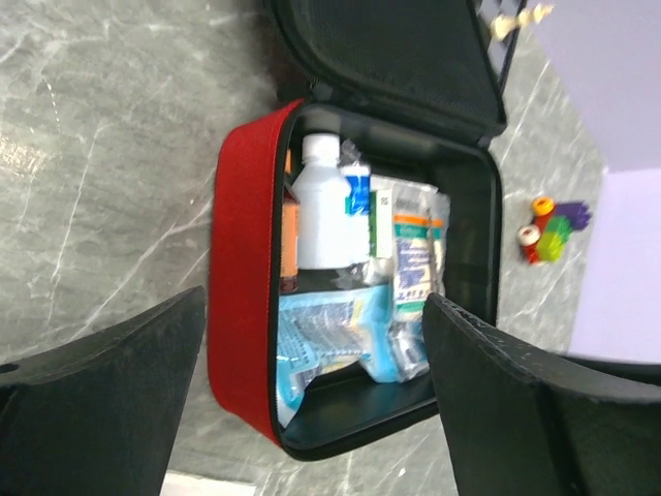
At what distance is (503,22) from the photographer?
474 millimetres

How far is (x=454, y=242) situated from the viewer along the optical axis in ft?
1.37

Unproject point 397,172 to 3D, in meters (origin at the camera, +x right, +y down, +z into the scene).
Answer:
(0.066, -0.076, 0.393)

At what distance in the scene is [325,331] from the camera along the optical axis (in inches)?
13.15

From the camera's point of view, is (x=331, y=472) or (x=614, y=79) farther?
(x=614, y=79)

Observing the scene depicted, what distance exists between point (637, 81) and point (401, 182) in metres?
0.52

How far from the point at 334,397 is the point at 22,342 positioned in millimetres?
216

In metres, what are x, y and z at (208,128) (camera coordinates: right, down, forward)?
(-0.086, -0.086, 0.285)

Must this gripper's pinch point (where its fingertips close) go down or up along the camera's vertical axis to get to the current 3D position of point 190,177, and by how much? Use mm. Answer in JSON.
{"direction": "up", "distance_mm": 68}

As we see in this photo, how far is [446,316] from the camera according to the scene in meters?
0.12

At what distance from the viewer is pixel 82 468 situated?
78 mm

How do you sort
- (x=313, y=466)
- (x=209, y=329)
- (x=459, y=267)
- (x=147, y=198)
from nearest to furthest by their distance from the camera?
(x=147, y=198)
(x=209, y=329)
(x=313, y=466)
(x=459, y=267)

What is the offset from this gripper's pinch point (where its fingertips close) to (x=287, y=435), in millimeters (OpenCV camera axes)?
(-20, 100, 107)

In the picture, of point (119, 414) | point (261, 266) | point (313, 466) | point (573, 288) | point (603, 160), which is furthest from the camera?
point (603, 160)

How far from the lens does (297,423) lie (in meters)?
0.28

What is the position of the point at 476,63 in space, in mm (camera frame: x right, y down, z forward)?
(133, -169, 362)

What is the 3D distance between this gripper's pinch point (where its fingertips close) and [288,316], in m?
0.17

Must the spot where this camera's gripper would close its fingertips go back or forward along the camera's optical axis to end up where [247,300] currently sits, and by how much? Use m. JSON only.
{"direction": "forward", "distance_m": 0.097}

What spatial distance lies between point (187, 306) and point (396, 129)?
219 mm

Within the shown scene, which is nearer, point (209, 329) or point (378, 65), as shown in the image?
point (378, 65)

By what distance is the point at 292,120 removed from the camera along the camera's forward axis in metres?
0.23

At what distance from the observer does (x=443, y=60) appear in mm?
325

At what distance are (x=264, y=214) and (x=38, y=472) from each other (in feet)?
0.57

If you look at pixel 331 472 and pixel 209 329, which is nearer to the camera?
pixel 209 329

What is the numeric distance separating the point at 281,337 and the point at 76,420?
8.83 inches

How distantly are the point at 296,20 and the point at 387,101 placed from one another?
7.7cm

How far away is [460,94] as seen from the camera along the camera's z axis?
1.074 feet
